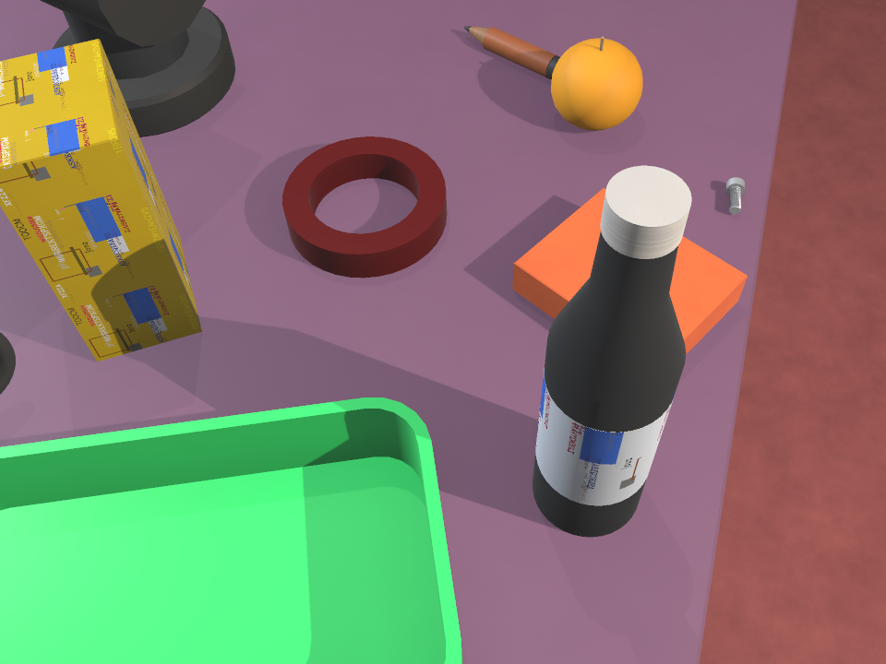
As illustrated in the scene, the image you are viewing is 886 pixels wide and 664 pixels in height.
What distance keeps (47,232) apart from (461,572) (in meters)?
0.284

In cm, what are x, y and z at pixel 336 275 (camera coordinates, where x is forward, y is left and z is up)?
(59.9, 7.2, 3.8)

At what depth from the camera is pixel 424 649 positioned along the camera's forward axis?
449 millimetres

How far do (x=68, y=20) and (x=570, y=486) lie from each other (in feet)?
1.635

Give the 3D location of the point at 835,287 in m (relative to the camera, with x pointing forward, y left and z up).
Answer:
(1.515, -0.666, 0.076)

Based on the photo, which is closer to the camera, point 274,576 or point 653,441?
point 653,441

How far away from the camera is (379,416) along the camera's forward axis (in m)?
0.477

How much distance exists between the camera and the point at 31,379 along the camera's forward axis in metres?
0.558

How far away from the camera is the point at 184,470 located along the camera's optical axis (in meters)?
0.497

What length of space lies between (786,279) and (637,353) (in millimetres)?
1280

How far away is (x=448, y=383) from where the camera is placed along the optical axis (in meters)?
0.546

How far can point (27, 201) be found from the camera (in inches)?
17.81

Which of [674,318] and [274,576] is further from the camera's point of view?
[274,576]

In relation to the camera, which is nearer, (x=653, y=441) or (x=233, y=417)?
(x=653, y=441)

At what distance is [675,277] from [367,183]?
0.764 ft

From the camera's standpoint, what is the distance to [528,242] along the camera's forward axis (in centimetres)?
61.0

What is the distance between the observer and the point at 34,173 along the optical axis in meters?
0.441
